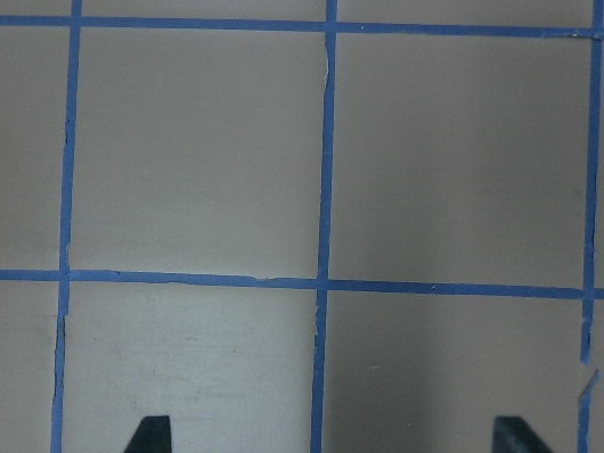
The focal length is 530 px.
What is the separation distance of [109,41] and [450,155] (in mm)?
333

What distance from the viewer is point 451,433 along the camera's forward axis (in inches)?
18.88

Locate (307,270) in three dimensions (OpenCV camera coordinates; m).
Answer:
(0.005, 0.040, 0.485)

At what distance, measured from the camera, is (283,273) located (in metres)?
0.48

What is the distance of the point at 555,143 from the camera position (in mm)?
490

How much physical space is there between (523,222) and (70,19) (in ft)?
1.51

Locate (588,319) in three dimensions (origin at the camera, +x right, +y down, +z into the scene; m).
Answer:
(0.260, 0.084, 0.484)

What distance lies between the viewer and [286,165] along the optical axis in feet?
1.60

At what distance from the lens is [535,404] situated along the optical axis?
0.48 meters

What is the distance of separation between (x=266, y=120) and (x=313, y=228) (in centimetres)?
11.0

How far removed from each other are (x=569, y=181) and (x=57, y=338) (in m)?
0.49

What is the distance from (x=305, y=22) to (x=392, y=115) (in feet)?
0.39

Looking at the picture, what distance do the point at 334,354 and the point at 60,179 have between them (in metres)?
0.30

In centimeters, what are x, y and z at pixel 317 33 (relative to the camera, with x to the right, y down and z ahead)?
(1.4, -17.8, 49.4)

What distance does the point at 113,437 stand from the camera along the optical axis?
0.48 m

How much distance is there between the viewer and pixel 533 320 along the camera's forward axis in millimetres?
484

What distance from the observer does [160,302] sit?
0.48 m

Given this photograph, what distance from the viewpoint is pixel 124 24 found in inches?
19.45
